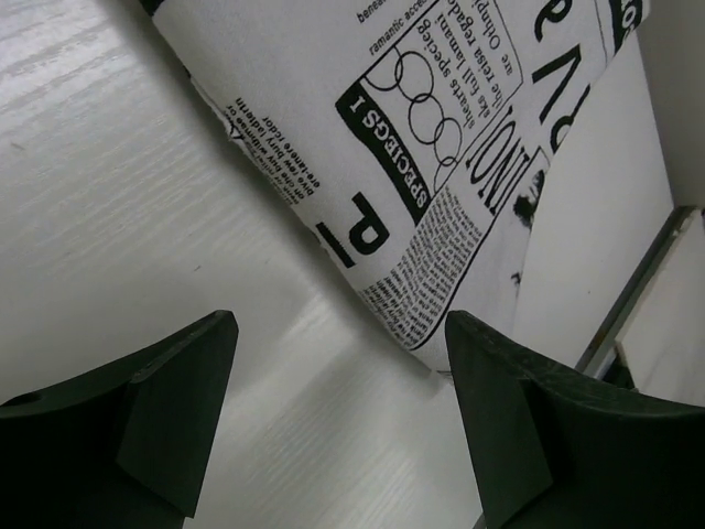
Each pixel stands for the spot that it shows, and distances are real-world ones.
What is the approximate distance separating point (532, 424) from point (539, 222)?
211 mm

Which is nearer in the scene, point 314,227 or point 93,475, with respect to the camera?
point 93,475

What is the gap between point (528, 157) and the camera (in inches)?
8.22

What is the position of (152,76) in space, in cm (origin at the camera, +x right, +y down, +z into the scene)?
(-6.4, -6.1, 13.4)

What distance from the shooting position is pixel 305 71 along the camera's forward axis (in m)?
0.134

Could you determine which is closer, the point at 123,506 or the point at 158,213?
the point at 123,506

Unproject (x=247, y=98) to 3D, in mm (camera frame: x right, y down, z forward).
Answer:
(-33, -52, 129)

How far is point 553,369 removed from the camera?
0.090 m

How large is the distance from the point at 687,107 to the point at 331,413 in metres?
0.401

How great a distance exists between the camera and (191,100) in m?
0.140

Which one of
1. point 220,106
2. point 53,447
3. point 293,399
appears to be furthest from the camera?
point 293,399

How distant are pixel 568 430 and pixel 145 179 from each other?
132 mm

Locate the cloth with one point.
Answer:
[442,143]

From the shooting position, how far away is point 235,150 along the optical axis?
0.150 m

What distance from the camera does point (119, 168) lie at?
0.429 ft

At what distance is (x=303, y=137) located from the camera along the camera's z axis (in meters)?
0.137

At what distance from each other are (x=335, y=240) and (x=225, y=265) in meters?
0.040

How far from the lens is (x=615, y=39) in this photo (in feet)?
0.782
